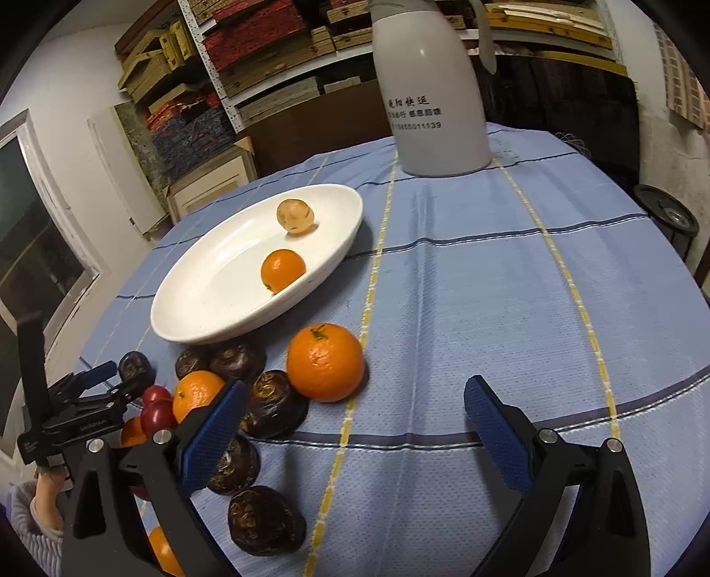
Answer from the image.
Input: Give me the depth of the plate.
Output: Around 25.9 cm
Input: For the log: distance between the white thermos jug @ (433,89) and the plate @ (195,311)?
Output: Around 37.0 cm
Input: Distance of the white thermos jug from the lens?
Output: Around 23.9 cm
Input: Judging by the image, how wide do you think the large orange is?
Output: Around 4.4 cm
Input: What's the spatial distance between the blue checked cloth @ (510,289) and the large orange @ (325,362)?
Output: Around 13.4 cm
